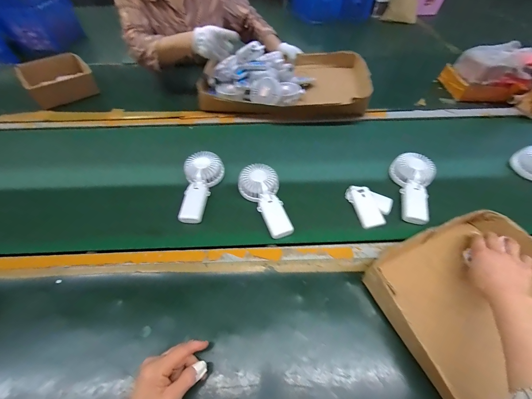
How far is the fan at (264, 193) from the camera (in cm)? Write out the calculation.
Edges: (252, 163), (275, 239)
Physical size ≈ 16.5 cm
Size in pixels = √((275 - 252)² + (239 - 163)²) = 79 px
Focal length ≈ 250 px
Depth = focal length × physical size / size in pixels = 250 × 16.5 / 79 = 52.2 cm
